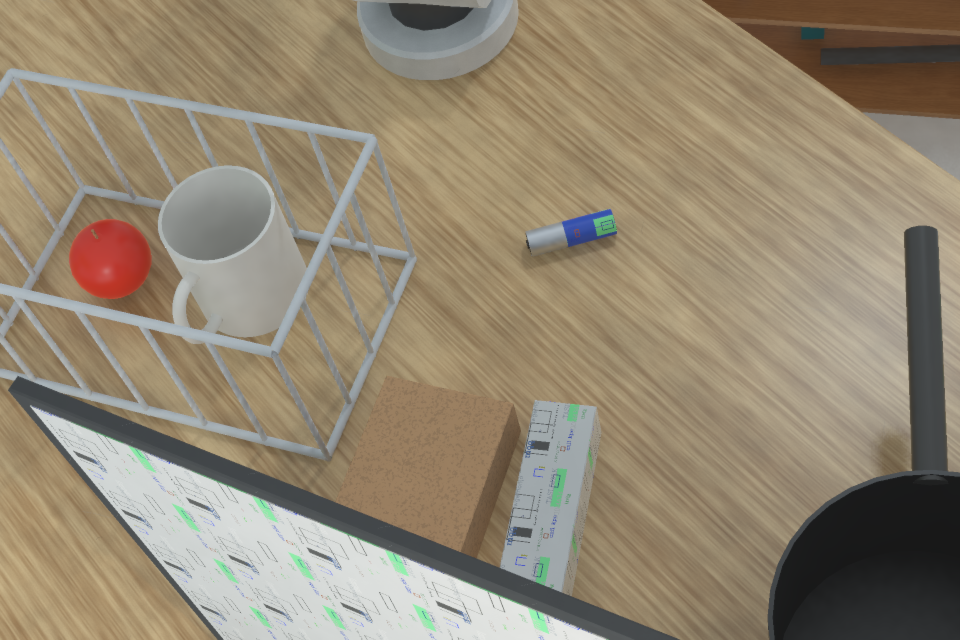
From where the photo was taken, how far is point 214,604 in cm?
86.6

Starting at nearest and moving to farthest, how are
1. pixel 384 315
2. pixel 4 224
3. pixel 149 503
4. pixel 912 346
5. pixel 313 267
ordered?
pixel 149 503 < pixel 912 346 < pixel 313 267 < pixel 384 315 < pixel 4 224

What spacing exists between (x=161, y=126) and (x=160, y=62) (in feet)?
0.25

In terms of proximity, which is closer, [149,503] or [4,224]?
[149,503]

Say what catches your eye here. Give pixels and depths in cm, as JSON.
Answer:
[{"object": "mug", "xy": [222, 229], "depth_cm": 123.7}]

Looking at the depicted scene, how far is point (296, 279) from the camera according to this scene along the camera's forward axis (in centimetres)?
120.7

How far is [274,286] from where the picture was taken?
1182 mm

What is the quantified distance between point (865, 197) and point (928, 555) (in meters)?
0.30

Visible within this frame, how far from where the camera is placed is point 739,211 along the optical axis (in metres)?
1.21

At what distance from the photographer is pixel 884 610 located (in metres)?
1.02

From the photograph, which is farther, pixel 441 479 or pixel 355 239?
pixel 355 239

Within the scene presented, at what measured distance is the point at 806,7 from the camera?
6.890 feet

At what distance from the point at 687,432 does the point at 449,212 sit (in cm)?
28.2

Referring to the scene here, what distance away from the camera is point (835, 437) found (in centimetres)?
109.5

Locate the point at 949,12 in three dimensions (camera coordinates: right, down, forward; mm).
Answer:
(631, -413, 2057)

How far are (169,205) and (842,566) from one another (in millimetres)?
563

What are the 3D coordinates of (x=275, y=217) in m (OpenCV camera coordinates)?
(-0.154, -0.077, 1.151)

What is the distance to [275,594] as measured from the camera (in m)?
0.78
